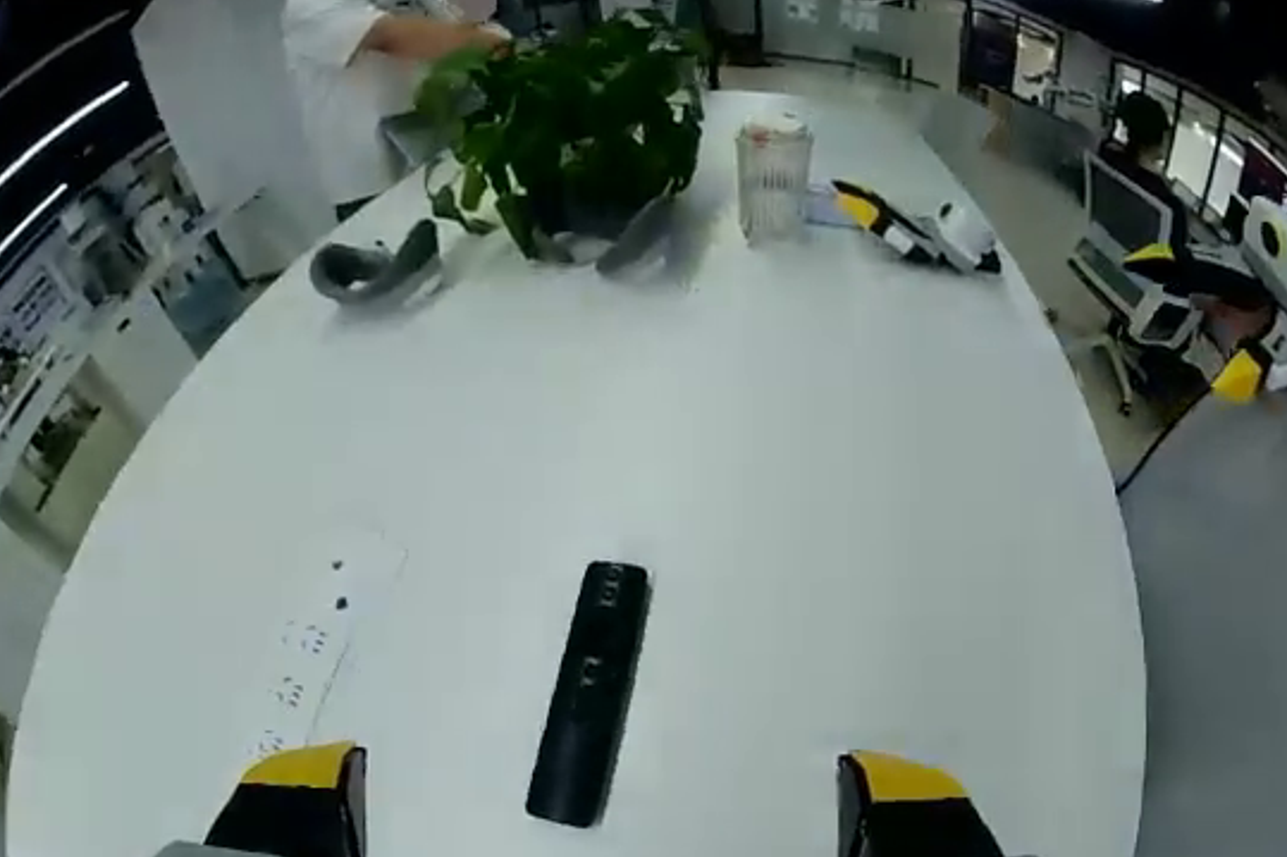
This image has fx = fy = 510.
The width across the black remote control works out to 1.6 inches.
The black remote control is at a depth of 10.2 inches.
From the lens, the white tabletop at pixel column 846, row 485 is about 12.4 inches away.
